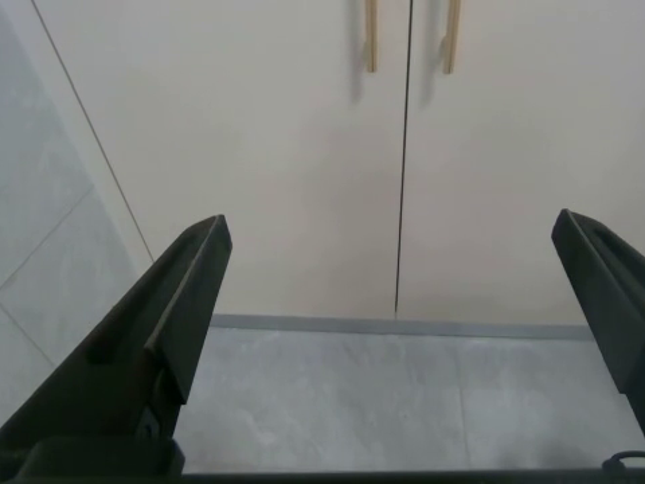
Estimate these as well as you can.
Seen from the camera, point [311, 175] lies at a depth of 580 millimetres.
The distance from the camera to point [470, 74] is 462 millimetres.
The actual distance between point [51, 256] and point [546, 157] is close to 629 millimetres.
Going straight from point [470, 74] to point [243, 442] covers 667 millimetres.
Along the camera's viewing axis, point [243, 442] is 744 millimetres out.
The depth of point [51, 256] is 568 millimetres.
